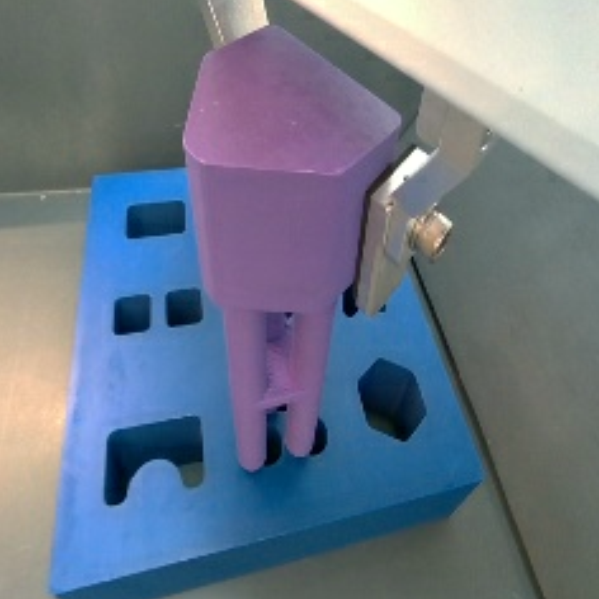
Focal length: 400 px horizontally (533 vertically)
> What distance separates the spot at pixel x=128, y=227 from the camera? Answer in a sentence.
Along the camera's viewing axis, the spot at pixel x=128, y=227 is 29.7 centimetres out.
> Please tell me the depth of the spot at pixel x=590, y=384 as seen from the camera. Answer in a sentence.
From where the picture was taken, the spot at pixel x=590, y=384 is about 25.2 centimetres away.
> Which one is more distant from the lens: the spot at pixel x=186, y=112 or the spot at pixel x=384, y=579? Answer in a sentence.
From the camera's viewpoint, the farther of the spot at pixel x=186, y=112 and the spot at pixel x=384, y=579 is the spot at pixel x=186, y=112.
> I need to know if the spot at pixel x=280, y=572 is closer than 12 centimetres to the camera. (yes/no)
no
